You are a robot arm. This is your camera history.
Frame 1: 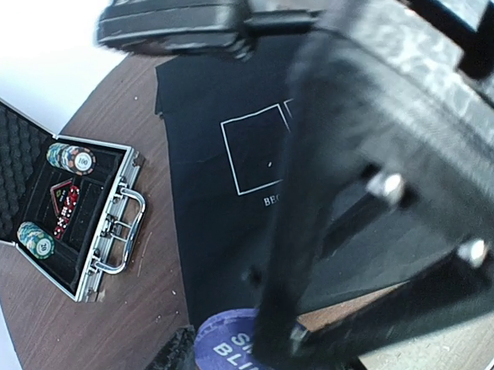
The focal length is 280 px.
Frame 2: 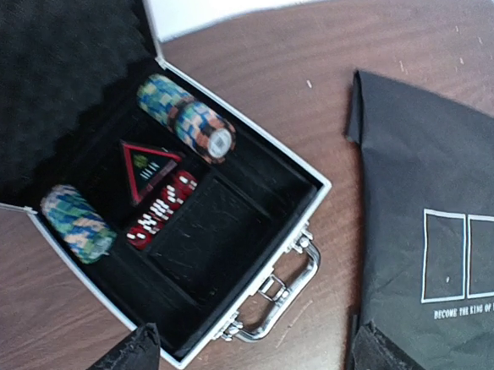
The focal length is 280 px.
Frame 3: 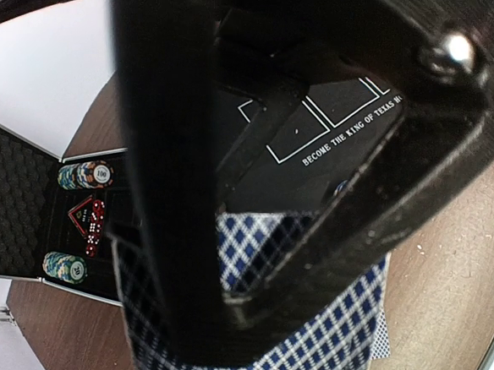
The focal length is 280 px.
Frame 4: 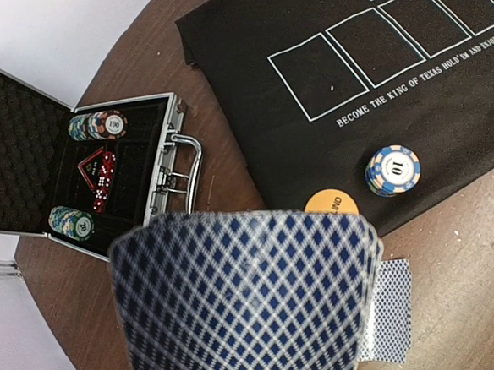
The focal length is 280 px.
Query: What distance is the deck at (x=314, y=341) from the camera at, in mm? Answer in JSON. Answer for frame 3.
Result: {"value_mm": 57}
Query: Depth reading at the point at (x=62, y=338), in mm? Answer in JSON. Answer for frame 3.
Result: {"value_mm": 347}
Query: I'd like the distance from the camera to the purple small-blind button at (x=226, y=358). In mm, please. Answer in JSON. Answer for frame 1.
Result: {"value_mm": 84}
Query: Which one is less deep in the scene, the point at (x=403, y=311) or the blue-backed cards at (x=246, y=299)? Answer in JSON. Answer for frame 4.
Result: {"value": "blue-backed cards at (x=246, y=299)"}
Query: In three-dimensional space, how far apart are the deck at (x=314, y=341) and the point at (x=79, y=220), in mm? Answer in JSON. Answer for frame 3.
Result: {"value_mm": 427}
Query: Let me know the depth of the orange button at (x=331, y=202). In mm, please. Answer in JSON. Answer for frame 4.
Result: {"value_mm": 241}
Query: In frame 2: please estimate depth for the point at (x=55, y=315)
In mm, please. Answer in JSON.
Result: {"value_mm": 230}
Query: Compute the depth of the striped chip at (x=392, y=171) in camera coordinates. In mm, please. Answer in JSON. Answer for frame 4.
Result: {"value_mm": 212}
